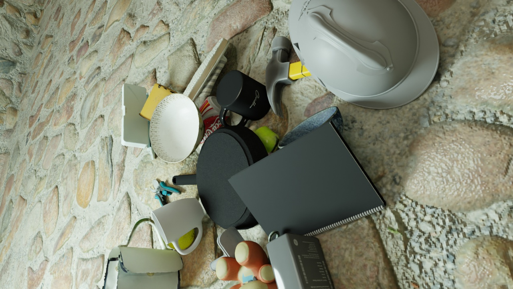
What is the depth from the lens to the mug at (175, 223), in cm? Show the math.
Opposite edges: (182, 198), (182, 255)
Real span parallel to the image plane: about 11.3 cm
Span in the image = 255 - 198 = 57 px
Focal length: about 370 px
Distance = focal length * real span / span in the image = 370 * 11.3 / 57 = 73.4 cm
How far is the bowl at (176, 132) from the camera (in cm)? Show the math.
Opposite edges: (176, 93), (176, 162)
Real span parallel to the image plane: about 14.9 cm
Span in the image = 162 - 93 = 69 px
Distance = focal length * real span / span in the image = 370 * 14.9 / 69 = 79.9 cm
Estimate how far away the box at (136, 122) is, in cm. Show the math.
Opposite edges: (144, 87), (152, 159)
Real span parallel to the image plane: about 19.9 cm
Span in the image = sqrt((152 - 144)^2 + (159 - 87)^2) = 72 px
Distance = focal length * real span / span in the image = 370 * 19.9 / 72 = 102.3 cm
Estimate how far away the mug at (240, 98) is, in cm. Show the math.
Opposite edges: (241, 72), (241, 125)
Real span parallel to the image plane: about 10.9 cm
Span in the image = 125 - 72 = 53 px
Distance = focal length * real span / span in the image = 370 * 10.9 / 53 = 76.1 cm
